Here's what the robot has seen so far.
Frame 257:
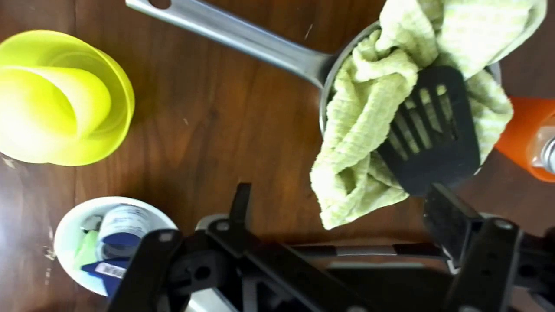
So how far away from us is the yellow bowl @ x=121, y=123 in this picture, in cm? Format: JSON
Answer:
{"value_cm": 31.5}
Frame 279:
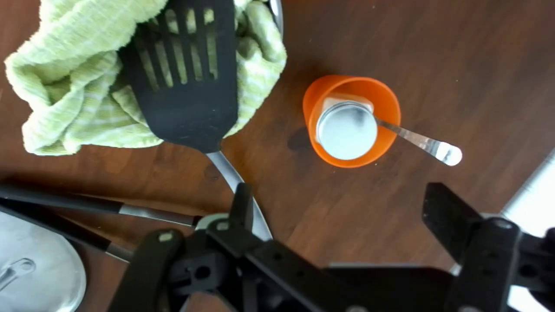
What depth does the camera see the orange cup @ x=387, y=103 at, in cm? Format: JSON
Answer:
{"value_cm": 27.3}
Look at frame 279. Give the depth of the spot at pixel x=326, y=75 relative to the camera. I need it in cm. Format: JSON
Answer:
{"value_cm": 32.6}
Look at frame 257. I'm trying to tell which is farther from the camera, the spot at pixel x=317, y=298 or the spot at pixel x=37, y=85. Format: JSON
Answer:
{"value": "spot at pixel x=37, y=85"}
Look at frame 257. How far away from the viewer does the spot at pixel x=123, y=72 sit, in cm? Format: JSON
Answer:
{"value_cm": 30.5}
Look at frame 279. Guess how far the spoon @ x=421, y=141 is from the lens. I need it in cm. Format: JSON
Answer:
{"value_cm": 23.9}
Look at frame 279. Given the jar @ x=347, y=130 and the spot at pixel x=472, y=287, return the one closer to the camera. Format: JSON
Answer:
{"value": "spot at pixel x=472, y=287"}
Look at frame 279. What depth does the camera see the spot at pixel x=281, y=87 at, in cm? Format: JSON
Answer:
{"value_cm": 32.5}
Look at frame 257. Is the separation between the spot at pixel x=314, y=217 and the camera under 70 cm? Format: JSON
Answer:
{"value": true}
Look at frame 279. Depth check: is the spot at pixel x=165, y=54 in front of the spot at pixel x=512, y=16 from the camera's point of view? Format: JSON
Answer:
{"value": true}
